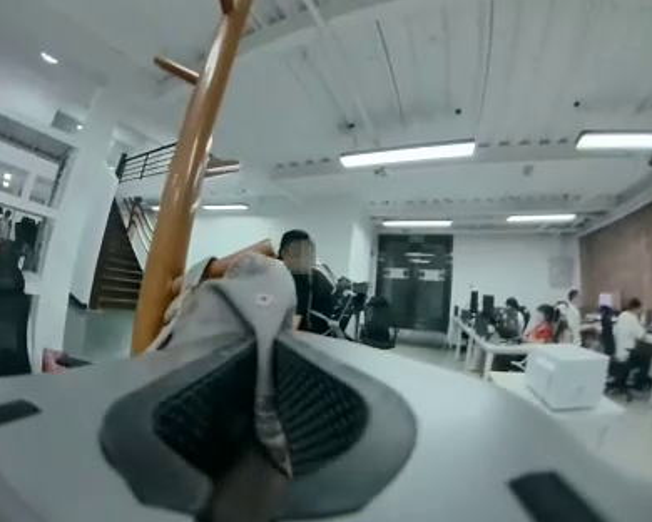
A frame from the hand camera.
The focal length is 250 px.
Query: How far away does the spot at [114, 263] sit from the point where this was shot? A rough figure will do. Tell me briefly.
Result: Roughly 346 cm.
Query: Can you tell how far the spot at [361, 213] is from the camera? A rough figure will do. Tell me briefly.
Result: The camera is 441 cm from the spot at [361, 213].
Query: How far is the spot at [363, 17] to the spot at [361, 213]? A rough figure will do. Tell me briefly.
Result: Around 350 cm.
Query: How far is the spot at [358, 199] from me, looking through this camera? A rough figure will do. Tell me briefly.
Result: The camera is 430 cm from the spot at [358, 199].
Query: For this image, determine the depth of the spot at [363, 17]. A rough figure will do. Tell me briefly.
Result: Somewhere near 95 cm.
